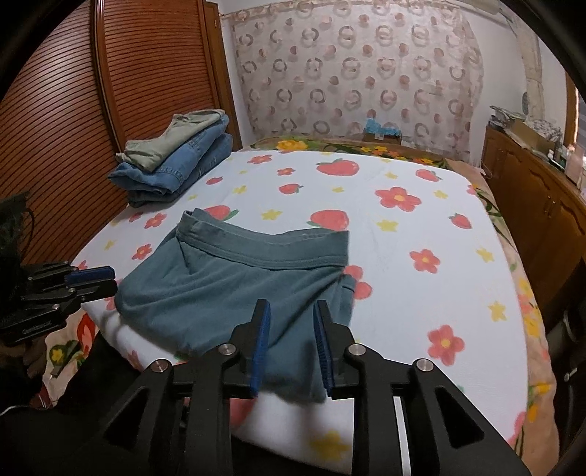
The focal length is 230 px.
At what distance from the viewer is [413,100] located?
4.358 feet

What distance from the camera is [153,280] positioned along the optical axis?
18.7 centimetres

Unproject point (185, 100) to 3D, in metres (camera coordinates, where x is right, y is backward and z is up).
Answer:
(-0.494, -0.859, 0.745)

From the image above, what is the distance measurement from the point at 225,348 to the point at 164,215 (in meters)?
0.307

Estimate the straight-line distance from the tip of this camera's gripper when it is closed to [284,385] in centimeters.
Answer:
4.5

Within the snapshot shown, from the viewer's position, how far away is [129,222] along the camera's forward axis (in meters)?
0.328

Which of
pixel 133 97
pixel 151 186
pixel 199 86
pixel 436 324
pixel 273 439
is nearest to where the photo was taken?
pixel 273 439

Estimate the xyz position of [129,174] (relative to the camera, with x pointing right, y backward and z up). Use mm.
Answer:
(-260, -300, 132)

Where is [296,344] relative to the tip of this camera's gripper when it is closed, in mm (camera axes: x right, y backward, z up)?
(4, -18, -23)

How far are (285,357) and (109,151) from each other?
92.9 centimetres

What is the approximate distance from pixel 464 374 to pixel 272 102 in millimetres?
2256

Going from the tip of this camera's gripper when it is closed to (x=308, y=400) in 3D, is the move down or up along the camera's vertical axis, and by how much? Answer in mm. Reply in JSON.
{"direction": "down", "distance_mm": 56}

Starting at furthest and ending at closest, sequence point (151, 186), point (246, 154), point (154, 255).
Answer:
point (246, 154) > point (151, 186) > point (154, 255)

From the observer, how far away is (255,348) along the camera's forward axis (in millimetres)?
85

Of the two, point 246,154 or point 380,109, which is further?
point 380,109

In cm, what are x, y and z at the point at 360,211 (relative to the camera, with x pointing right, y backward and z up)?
(8.9, -27.2, 5.2)

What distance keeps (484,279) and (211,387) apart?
0.253 metres

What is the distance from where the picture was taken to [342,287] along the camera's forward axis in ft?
0.587

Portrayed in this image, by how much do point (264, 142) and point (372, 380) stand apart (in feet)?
4.837

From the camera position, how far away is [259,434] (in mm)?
111

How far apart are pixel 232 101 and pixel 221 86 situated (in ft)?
2.921

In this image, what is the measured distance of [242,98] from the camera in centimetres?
184.7

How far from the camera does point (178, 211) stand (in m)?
0.321

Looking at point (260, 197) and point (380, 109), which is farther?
point (380, 109)

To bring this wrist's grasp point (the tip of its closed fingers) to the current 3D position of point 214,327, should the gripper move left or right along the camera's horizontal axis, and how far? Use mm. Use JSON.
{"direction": "left", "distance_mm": 56}

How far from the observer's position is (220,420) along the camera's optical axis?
51 millimetres
